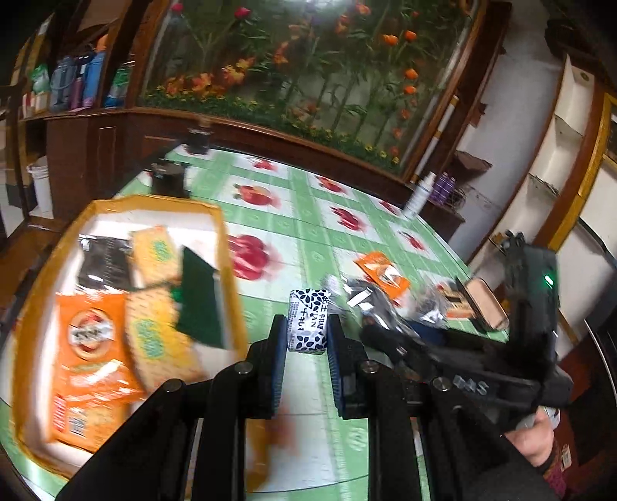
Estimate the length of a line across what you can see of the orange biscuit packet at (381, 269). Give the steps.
Real size ≈ 8.9 cm
Edges: (366, 254), (403, 292)
Apparent size = √((403 - 366)² + (292 - 254)²) = 53 px
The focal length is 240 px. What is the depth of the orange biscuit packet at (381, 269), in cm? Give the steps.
Depth = focal length · real size / apparent size = 240 · 8.9 / 53 = 40.3 cm
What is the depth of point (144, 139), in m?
0.98
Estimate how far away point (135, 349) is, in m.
0.13
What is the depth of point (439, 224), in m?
1.55
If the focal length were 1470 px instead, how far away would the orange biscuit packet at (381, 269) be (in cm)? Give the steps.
Depth = focal length · real size / apparent size = 1470 · 8.9 / 53 = 246.8 cm
